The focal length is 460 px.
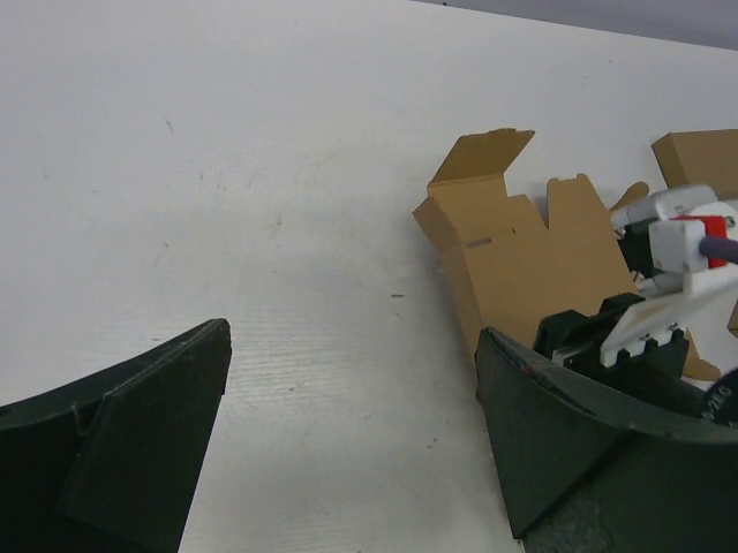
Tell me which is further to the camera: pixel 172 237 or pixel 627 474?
pixel 172 237

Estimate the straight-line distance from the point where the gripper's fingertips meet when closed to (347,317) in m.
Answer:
0.247

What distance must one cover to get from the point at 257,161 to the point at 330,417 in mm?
238

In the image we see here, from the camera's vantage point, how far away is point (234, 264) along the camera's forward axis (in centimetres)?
38.6

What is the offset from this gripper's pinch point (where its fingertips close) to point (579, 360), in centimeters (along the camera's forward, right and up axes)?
(7.2, 11.0, -2.1)

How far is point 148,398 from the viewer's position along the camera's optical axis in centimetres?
9.5

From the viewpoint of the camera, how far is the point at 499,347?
122 mm

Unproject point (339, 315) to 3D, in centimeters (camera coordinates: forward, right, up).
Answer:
(39.5, -2.3, -2.9)

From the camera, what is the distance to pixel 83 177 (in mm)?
378

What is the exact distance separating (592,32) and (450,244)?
1.392 feet

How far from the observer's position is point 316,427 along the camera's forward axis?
0.364 meters

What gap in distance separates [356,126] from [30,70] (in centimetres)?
29.3

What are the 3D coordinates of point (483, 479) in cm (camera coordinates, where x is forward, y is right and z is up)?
(38.3, 9.9, -16.8)

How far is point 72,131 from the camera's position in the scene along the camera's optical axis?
15.23 inches

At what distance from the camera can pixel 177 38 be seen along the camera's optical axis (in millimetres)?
436

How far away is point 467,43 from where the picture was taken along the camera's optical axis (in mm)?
522

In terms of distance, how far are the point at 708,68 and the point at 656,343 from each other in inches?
24.18

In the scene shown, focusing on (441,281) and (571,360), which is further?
(441,281)

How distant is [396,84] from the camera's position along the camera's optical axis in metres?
0.482

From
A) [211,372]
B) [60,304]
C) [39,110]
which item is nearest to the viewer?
[211,372]

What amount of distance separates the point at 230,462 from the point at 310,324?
12.4 cm

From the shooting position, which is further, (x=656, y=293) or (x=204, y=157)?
(x=204, y=157)

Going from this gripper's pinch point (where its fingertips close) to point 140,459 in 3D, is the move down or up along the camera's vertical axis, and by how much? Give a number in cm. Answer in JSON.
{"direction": "down", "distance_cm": 2.0}

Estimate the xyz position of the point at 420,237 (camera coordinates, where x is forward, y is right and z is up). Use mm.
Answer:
(435, 51, 42)

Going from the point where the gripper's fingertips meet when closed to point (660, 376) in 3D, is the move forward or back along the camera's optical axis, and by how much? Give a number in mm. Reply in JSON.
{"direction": "forward", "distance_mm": 53}

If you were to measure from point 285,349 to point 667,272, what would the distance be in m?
0.281

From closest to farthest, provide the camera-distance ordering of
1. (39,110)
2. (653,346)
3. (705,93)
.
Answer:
1. (653,346)
2. (39,110)
3. (705,93)
